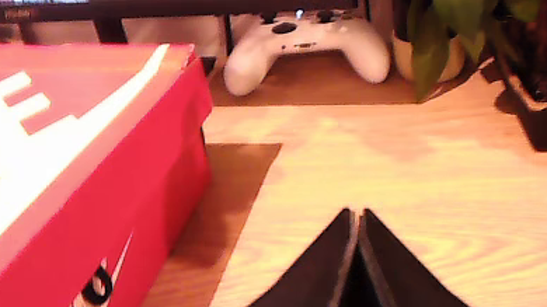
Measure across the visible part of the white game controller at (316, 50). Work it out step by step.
Actual size ≈ 15.0 cm
Edge pixels: (227, 58), (385, 44)
Size in pixels = √((385 − 227)² + (58 − 44)²) = 159 px
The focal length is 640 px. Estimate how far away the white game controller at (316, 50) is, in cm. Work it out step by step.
Depth = focal length × actual size / size in pixels = 640 × 15.0 / 159 = 60.4 cm
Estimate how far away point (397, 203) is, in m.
0.437
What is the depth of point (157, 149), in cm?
37.9
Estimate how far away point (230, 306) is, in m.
0.373
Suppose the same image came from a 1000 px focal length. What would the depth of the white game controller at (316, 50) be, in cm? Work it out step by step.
Depth = focal length × actual size / size in pixels = 1000 × 15.0 / 159 = 94.3 cm
